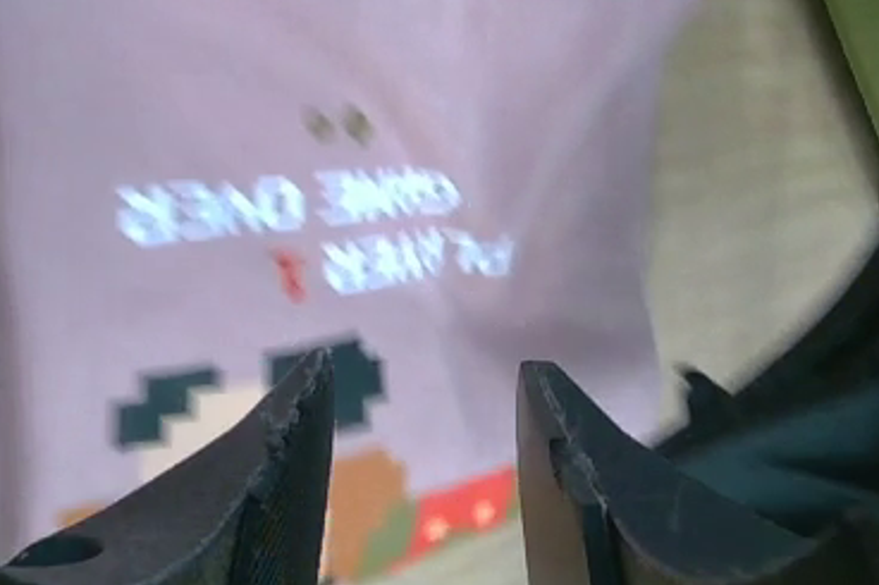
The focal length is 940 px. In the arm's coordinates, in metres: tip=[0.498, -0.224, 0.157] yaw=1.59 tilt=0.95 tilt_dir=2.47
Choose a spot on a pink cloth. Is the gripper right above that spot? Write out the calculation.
Pink cloth: pixel (244, 132)
Going straight down, the gripper lands at: (125, 259)
Offset right in the image: about 0.036 m
Offset up in the image: about 0.029 m
Image right, in the arm's axes = (cos(yaw), sin(yaw)) = (cos(1.59), sin(1.59)) = (-0.019, 1.000)
Image up, in the arm's axes = (-sin(yaw), cos(yaw)) = (-1.000, -0.019)
Move = offset right * image right + offset up * image up = 0.036 * (-0.019, 1.000) + 0.029 * (-1.000, -0.019) = (-0.030, 0.035) m
Target = tip + move = (0.498, -0.224) + (-0.030, 0.035) = (0.468, -0.189) m
Length of the move = sqrt((-0.030)^2 + 0.035^2) = 0.046 m
Lined up (within 0.02 m)? 0.046 >= 0.02, so no
